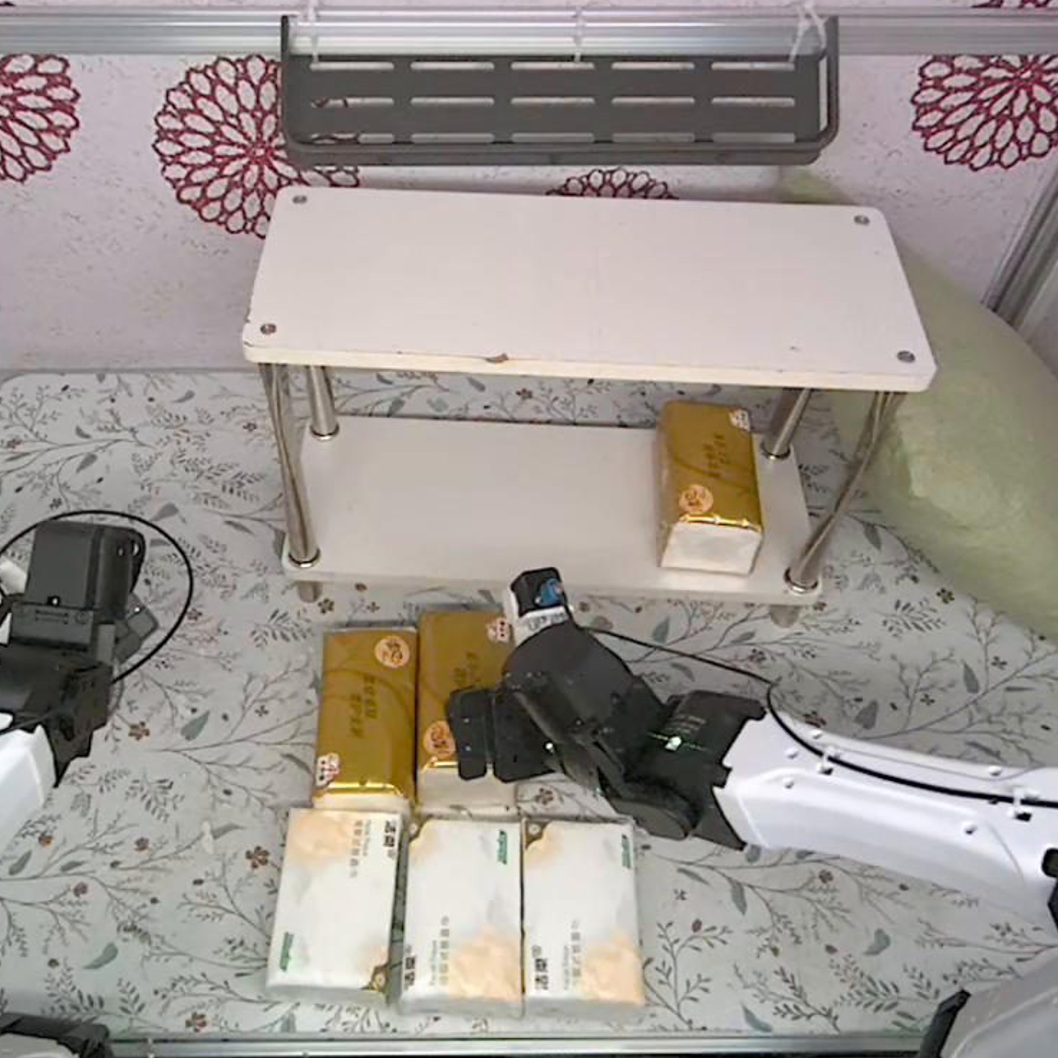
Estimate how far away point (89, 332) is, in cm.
123.9
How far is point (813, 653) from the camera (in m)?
1.012
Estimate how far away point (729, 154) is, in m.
0.953
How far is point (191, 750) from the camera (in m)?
0.951
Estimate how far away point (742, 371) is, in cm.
76.3
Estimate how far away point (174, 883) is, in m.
0.875
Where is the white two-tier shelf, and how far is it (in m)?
(814, 290), 0.813 m
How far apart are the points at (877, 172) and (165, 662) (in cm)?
86.9
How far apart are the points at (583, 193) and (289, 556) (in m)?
0.486
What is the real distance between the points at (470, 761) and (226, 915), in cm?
25.1
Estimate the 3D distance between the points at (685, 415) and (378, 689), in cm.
39.1
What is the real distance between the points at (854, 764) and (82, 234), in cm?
92.3
